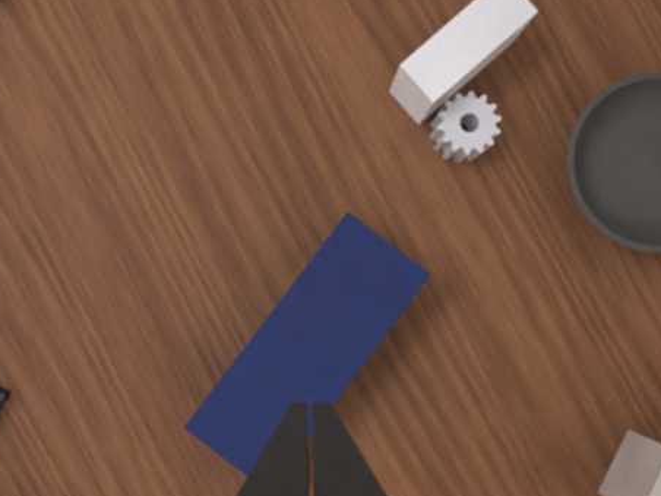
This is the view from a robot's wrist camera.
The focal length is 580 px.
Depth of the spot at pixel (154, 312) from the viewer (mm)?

275 millimeters

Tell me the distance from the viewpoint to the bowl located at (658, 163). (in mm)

285 millimeters

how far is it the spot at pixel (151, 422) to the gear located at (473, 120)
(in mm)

208 millimeters

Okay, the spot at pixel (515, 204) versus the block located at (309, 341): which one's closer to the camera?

the block located at (309, 341)

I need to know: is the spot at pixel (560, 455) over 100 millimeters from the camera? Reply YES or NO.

YES

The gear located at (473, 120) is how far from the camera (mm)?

276 millimeters

